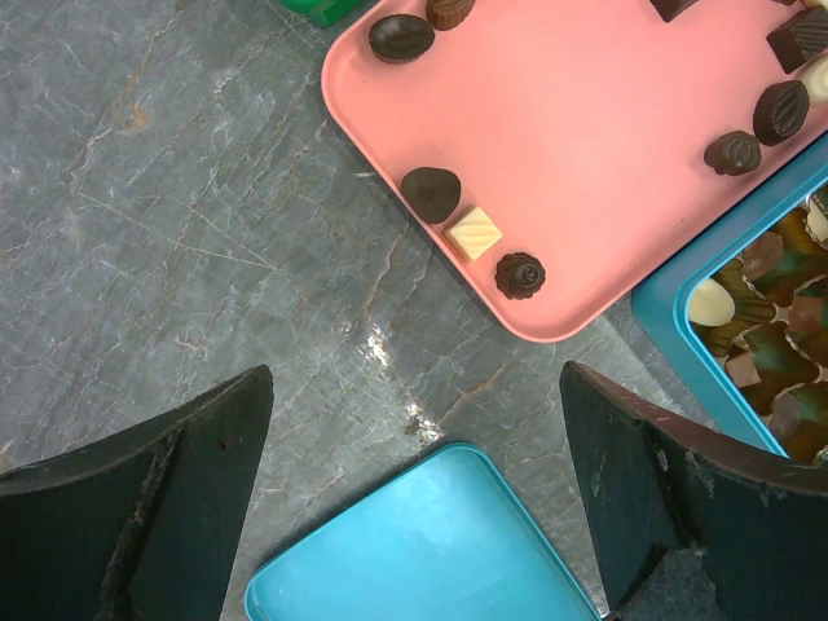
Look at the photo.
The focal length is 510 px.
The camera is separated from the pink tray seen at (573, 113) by 11.9 inches.
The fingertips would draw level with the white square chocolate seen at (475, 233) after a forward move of 5.6 inches.
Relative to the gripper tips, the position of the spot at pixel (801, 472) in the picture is lower.
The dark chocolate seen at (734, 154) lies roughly 10.1 inches from the fingertips.
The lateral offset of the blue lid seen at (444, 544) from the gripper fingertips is 0.7 inches right.
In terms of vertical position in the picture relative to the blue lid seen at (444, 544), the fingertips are further up.
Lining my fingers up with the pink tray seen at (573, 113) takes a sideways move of 3.7 inches right.
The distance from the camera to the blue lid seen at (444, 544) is 12.9 inches.
